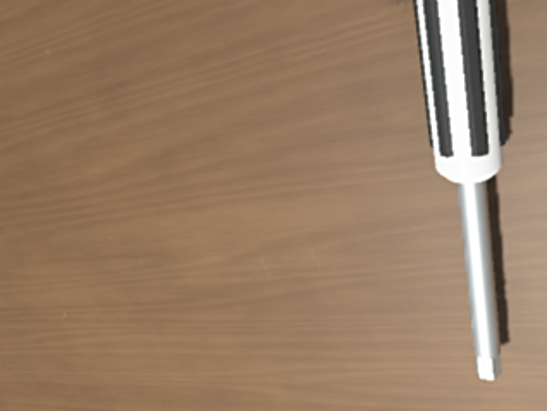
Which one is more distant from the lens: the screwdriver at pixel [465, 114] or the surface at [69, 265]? surface at [69, 265]
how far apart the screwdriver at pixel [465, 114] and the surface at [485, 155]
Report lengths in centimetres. 1.5
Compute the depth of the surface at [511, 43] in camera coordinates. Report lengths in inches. 7.4
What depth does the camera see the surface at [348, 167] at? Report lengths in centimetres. 24.3
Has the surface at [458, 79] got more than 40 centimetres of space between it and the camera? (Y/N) N
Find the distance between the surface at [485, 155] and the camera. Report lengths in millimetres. 189
